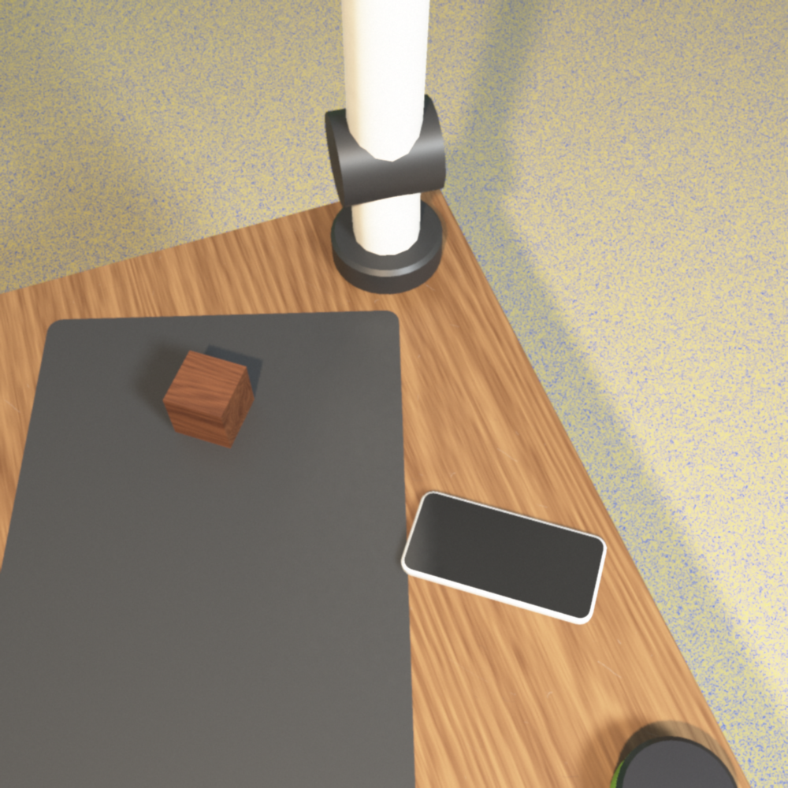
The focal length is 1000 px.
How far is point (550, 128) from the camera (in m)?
2.217
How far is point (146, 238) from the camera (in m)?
2.063
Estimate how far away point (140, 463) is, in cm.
85.4
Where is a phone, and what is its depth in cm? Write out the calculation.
Pixel: (505, 557)
Endpoints: (411, 529), (598, 583)
Span in the image = sqrt((598 - 411)^2 + (583 - 529)^2) = 195 px
Real span: about 15.3 cm
Depth = focal length * real span / span in the image = 1000 * 15.3 / 195 = 78.5 cm
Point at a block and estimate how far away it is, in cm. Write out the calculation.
Pixel: (209, 399)
Endpoints: (170, 387), (248, 410)
Span in the image = sqrt((248 - 170)^2 + (410 - 387)^2) = 81 px
Real span: about 7.2 cm
Depth = focal length * real span / span in the image = 1000 * 7.2 / 81 = 88.9 cm
